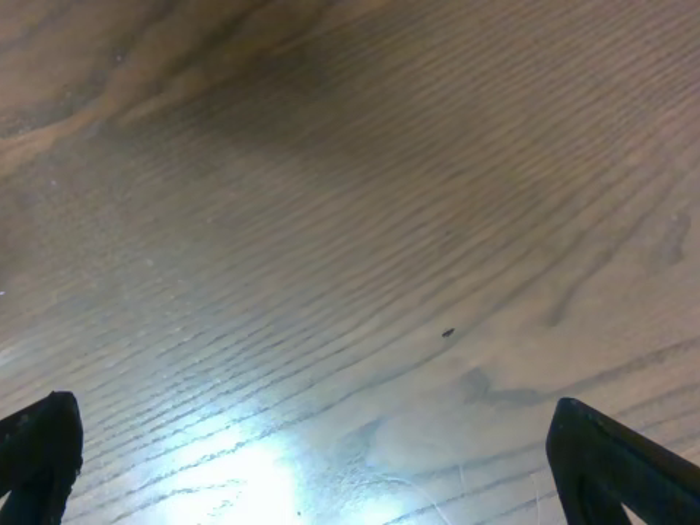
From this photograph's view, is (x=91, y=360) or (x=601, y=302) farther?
(x=601, y=302)

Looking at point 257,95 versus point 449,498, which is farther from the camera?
point 449,498

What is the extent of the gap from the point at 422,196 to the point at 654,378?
0.159 meters

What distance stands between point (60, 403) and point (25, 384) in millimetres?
160

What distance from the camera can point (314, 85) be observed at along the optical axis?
0.219 metres

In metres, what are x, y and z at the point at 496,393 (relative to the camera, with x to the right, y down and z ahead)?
(0.074, 0.067, 0.247)

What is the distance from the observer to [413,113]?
8.96 inches

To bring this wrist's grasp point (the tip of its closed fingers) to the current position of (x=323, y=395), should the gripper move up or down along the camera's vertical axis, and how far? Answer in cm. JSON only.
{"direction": "down", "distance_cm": 3.1}

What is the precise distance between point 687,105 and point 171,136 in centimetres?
25.6

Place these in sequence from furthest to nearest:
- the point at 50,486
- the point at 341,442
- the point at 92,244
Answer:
1. the point at 341,442
2. the point at 92,244
3. the point at 50,486

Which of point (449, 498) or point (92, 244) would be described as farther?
point (449, 498)

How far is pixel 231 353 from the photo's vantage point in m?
0.223

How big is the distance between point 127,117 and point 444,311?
0.175 m

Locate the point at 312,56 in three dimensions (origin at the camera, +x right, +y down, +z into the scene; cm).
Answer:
(-1.7, -9.6, 21.8)

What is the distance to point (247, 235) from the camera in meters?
0.220

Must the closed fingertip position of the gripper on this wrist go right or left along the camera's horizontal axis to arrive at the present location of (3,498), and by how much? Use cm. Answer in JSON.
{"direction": "left", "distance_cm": 4.8}

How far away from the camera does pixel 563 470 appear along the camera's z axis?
0.094 metres

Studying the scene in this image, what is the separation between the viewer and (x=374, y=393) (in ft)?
0.777

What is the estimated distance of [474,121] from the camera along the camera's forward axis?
233mm

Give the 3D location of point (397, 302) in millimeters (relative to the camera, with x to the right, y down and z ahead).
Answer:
(23, 20, 235)

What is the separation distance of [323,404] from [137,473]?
95 mm

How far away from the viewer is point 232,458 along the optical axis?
0.228m

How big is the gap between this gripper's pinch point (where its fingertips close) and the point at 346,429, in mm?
150

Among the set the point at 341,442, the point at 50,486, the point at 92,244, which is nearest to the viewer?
the point at 50,486

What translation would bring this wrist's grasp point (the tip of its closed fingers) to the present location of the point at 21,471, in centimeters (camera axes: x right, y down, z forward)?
(-4.6, 0.0, -2.2)

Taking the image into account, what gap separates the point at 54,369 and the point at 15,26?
15.5 centimetres

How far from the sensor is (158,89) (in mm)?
208
